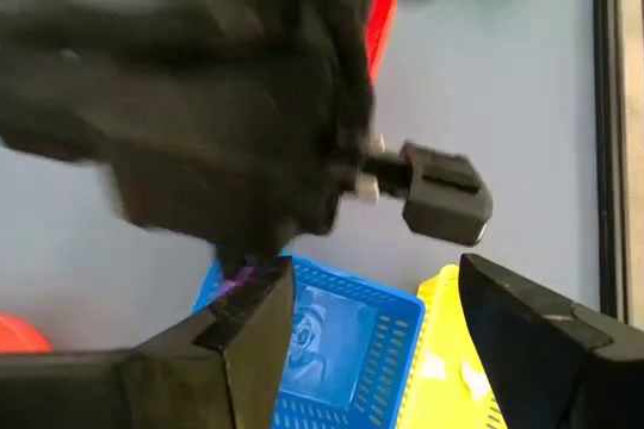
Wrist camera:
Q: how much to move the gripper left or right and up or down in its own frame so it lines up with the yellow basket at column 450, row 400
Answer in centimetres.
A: right: 8.5 and down: 21.1
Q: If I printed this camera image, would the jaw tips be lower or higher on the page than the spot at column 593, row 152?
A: lower
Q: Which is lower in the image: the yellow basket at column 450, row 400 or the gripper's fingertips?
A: the yellow basket at column 450, row 400
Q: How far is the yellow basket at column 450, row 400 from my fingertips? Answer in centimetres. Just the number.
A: 27.6
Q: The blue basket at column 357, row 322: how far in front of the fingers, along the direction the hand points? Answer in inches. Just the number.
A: 6.8
